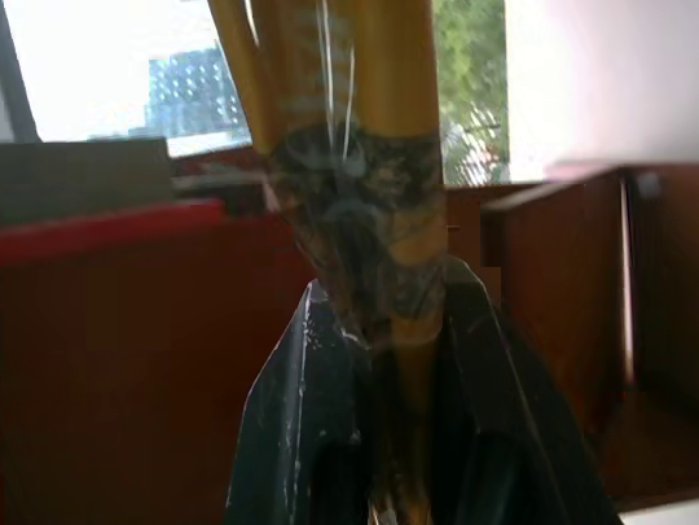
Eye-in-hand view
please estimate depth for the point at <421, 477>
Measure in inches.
Approximately 2.8 inches.

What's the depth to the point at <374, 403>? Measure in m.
0.067 metres, roughly.

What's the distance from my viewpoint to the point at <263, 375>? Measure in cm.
I'd estimate 6.5 centimetres.

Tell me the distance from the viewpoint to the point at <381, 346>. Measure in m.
Depth: 0.065 metres.

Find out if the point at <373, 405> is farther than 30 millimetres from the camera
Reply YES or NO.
YES

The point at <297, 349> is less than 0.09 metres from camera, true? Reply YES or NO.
YES

